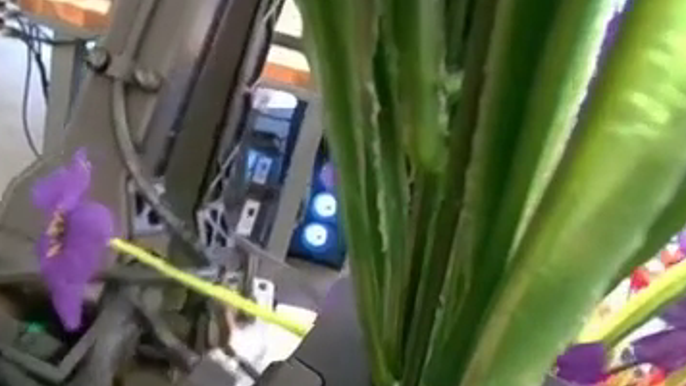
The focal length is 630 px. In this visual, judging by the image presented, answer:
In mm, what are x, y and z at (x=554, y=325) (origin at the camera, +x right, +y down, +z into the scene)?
(22, 14, 64)

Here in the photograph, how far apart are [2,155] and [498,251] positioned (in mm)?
2510

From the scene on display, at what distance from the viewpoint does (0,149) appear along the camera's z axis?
227.4 cm

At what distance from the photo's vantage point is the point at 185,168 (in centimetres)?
33.3

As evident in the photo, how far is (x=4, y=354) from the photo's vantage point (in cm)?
23.0

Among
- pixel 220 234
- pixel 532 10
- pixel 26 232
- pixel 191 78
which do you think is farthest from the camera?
pixel 220 234

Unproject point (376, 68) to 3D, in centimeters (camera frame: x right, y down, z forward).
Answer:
(0.3, -1.3, 6.4)

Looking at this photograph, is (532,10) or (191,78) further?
(191,78)

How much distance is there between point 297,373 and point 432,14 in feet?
0.134

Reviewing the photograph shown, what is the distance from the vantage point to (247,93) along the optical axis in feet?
1.174

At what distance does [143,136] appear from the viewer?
274 mm

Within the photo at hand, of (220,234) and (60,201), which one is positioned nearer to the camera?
(60,201)

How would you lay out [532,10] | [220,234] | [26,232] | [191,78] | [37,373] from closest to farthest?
[532,10], [37,373], [26,232], [191,78], [220,234]

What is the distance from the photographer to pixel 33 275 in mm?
255

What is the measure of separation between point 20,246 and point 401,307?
236 millimetres

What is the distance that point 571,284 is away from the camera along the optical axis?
0.206 ft

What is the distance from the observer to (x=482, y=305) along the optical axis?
0.066 meters

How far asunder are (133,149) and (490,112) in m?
0.238

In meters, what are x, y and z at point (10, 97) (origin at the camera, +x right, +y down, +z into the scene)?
(-1.424, -0.408, 2.656)

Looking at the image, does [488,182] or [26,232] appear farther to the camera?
[26,232]

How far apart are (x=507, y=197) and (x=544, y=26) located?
1.7cm

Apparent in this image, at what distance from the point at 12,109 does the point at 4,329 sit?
267.2 centimetres

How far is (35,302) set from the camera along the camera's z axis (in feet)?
0.849
